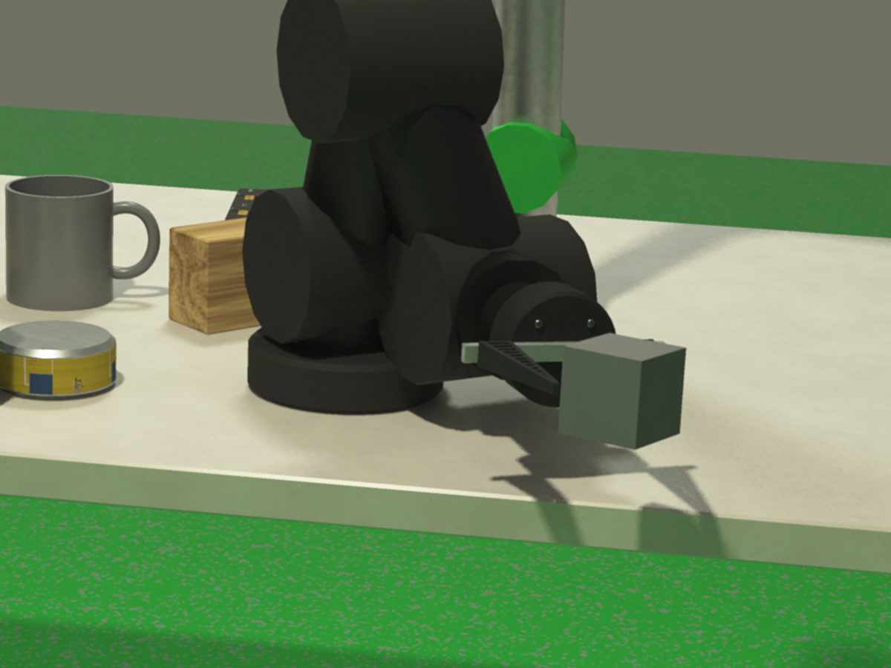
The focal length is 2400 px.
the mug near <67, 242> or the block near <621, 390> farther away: The mug
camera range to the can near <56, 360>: 1.62 m
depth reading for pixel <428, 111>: 1.55 m
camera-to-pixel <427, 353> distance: 1.58 m
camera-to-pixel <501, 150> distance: 1.79 m
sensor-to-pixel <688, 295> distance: 1.97 m
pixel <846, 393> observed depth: 1.72 m
